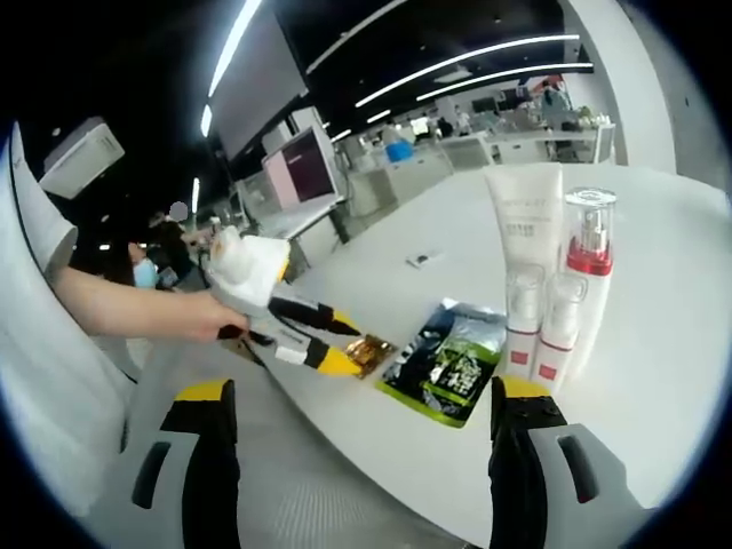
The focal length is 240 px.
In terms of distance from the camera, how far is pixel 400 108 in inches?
150.02

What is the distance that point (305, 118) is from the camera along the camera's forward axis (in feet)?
11.829

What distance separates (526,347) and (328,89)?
4.844 meters

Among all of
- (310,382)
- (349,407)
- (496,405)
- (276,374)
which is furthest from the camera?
(276,374)

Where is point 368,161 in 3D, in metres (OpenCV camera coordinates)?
(0.098, -1.655, 3.251)

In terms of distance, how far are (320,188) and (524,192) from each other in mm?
667

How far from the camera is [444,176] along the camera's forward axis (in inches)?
91.77

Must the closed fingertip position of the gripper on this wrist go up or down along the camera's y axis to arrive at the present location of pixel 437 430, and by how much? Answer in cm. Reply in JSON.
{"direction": "down", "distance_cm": 8.6}

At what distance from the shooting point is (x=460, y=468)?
13.9cm

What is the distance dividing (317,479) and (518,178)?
0.309m

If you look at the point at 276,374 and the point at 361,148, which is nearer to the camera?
the point at 276,374

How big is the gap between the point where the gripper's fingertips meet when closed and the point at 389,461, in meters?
0.120

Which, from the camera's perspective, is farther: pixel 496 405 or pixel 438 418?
pixel 438 418

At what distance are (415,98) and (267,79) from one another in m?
4.421

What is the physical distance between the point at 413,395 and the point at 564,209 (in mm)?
216

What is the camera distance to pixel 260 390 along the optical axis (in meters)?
0.321

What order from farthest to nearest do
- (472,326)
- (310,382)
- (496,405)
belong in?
(310,382)
(472,326)
(496,405)

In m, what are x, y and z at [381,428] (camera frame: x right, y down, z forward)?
(0.019, 0.151, 0.206)

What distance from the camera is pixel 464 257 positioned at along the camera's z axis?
41.1 cm

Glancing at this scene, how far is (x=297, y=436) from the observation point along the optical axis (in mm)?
230

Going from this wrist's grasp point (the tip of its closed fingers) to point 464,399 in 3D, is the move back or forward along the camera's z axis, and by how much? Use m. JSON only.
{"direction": "forward", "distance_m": 0.067}

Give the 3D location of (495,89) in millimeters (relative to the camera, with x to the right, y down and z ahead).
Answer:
(2421, -3373, 2908)

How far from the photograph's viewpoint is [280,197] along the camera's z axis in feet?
2.863

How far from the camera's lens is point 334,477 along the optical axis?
0.565ft

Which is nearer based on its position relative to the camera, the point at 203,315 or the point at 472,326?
the point at 203,315

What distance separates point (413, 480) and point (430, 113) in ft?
16.431

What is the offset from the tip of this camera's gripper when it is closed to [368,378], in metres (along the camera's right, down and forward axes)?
(-0.003, 0.067, 0.144)
